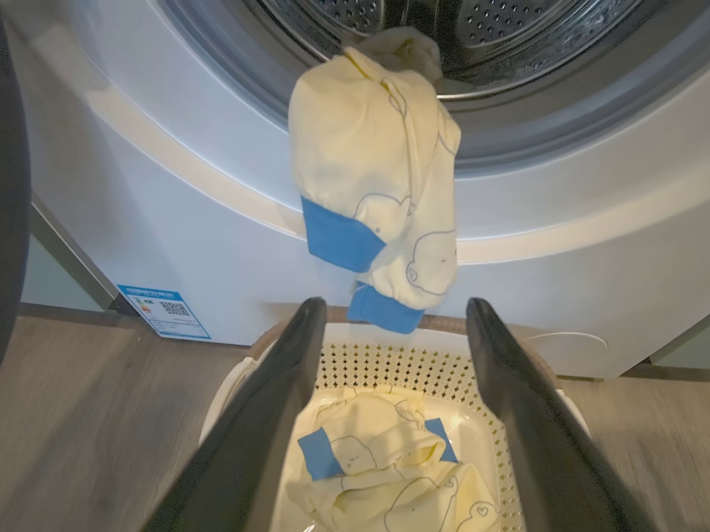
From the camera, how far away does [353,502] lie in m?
0.336

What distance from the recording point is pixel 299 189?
261mm

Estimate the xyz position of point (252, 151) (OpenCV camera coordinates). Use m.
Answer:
(-0.072, -0.082, 0.266)

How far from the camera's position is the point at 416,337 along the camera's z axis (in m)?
0.379

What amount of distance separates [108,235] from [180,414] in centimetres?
24.9

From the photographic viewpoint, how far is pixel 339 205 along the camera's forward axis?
0.821 feet

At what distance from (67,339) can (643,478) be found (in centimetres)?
77.3

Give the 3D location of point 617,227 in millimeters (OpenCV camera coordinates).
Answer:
(194, -29, 243)

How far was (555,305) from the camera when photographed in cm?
32.3

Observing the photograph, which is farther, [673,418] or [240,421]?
[673,418]

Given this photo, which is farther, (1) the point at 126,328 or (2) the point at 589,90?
(1) the point at 126,328

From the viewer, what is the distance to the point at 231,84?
23.0 centimetres

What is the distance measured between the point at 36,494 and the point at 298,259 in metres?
0.416

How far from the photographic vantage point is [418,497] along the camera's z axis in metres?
0.337

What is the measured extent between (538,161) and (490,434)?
34.1cm

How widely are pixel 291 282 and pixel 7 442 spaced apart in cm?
42.5

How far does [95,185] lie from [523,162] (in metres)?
0.319

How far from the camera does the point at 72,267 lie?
1.274 feet

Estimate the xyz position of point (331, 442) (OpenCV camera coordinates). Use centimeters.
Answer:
(-2.3, 18.5, 38.6)

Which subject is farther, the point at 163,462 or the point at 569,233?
the point at 163,462

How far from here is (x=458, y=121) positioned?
245 mm

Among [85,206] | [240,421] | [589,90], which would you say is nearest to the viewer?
[240,421]

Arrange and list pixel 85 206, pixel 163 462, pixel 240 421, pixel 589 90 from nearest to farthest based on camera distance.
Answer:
pixel 240 421, pixel 589 90, pixel 85 206, pixel 163 462
